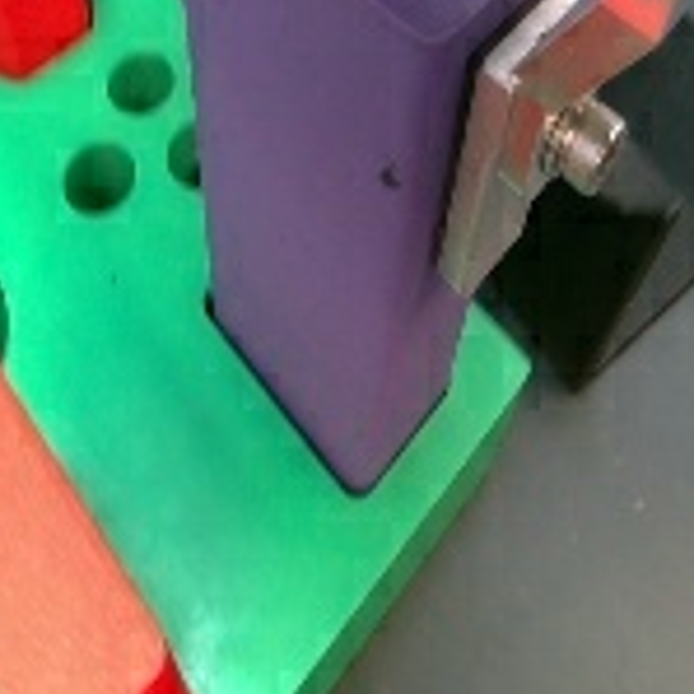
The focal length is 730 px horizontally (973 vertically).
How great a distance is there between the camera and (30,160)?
0.703 ft

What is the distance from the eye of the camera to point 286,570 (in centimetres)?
17.2

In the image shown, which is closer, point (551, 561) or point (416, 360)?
point (416, 360)

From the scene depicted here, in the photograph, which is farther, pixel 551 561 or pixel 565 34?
pixel 551 561

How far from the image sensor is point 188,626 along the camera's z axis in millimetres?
166

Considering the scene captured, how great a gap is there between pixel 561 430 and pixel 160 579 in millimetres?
138

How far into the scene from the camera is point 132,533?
0.569ft

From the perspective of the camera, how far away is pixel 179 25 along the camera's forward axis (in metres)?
0.24

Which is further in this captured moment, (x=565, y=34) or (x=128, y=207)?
(x=128, y=207)

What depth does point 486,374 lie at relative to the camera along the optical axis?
0.640 feet

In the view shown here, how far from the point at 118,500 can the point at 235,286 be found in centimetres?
4.8

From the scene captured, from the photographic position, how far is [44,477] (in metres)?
0.12

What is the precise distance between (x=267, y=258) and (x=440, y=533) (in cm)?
9.0

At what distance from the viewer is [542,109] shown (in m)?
0.11

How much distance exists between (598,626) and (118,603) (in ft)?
0.51

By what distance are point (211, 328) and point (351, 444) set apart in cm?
4.9

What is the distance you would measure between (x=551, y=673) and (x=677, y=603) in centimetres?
4.3

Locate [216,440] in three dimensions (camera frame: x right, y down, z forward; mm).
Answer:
(-33, 17, 184)

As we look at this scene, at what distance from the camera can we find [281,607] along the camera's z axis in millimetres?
169

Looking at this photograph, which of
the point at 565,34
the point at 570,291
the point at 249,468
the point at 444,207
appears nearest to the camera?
the point at 565,34

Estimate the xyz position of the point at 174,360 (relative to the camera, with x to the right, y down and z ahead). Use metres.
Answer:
(-0.046, 0.003, 0.191)

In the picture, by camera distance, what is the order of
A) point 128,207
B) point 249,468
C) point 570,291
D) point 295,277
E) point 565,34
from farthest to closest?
1. point 570,291
2. point 128,207
3. point 249,468
4. point 295,277
5. point 565,34

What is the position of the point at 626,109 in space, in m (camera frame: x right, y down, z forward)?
(0.111, -0.071, 0.291)
